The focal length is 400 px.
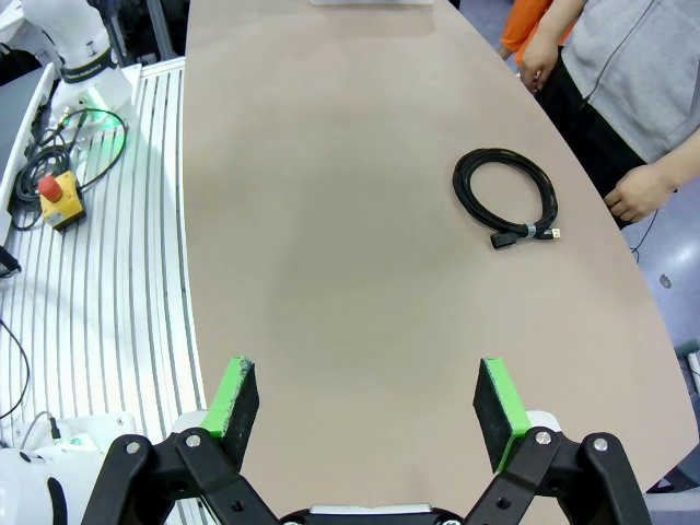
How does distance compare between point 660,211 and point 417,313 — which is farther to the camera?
point 660,211

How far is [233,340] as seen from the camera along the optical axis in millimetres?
395

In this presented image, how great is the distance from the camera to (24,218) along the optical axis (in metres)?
0.605

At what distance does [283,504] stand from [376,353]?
0.180m

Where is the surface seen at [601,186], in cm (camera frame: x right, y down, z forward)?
(51.9, -17.4, 69.2)

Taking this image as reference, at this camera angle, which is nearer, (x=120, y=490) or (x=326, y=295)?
(x=120, y=490)

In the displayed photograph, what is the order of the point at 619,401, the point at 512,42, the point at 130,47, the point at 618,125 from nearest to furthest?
1. the point at 619,401
2. the point at 618,125
3. the point at 512,42
4. the point at 130,47

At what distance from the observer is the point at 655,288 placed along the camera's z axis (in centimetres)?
151.4

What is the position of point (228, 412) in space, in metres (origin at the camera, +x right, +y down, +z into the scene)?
(-0.037, 0.043, 0.111)

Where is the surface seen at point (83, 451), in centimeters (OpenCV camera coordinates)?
(-35.0, 23.7, 39.3)

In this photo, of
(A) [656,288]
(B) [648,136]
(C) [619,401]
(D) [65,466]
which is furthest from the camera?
(A) [656,288]

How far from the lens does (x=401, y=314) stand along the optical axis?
16.60 inches

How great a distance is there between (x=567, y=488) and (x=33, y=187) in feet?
3.089

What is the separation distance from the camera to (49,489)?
0.870 feet

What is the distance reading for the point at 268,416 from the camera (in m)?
0.364

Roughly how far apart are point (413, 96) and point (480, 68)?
0.184 meters

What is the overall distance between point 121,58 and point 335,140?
76.12 inches

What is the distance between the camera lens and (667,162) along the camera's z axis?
501mm

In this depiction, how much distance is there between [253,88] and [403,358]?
0.467 meters

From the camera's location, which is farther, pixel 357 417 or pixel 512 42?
pixel 512 42

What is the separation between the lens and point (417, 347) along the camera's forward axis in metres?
0.407

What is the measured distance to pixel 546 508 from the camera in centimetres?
33.2

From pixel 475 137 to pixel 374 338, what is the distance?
13.76 inches
